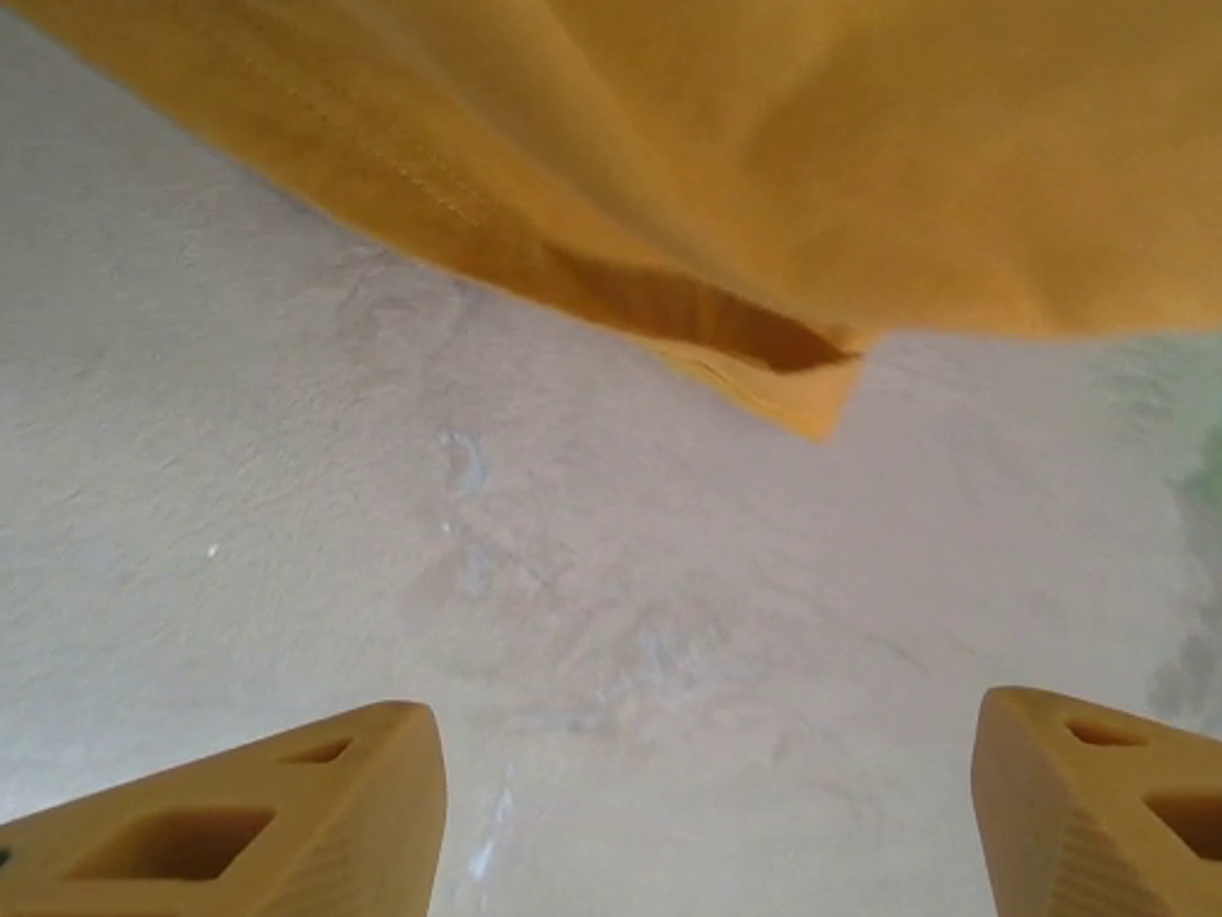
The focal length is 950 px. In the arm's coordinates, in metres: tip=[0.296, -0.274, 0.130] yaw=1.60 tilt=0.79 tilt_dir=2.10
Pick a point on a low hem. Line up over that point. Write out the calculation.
Low hem: at (752, 335)
Spot straight below the gripper: (311, 527)
Error right in the picture ~ 0.097 m
Error up in the picture ~ 0.033 m
Picture right, in the arm's axes = (cos(yaw), sin(yaw)) = (cos(1.60), sin(1.60)) = (-0.029, 1.000)
Picture up, in the arm's axes = (-sin(yaw), cos(yaw)) = (-1.000, -0.029)
Move = error right * picture right + error up * picture up = 0.097 * (-0.029, 1.000) + 0.033 * (-1.000, -0.029) = (-0.036, 0.096) m
New position = tip + move = (0.296, -0.274) + (-0.036, 0.096) = (0.260, -0.178) m
Length of the move = sqrt((-0.036)**2 + 0.096**2) = 0.103 m
Lined up before the move (within 0.02 m)? 0.103 >= 0.02, so no
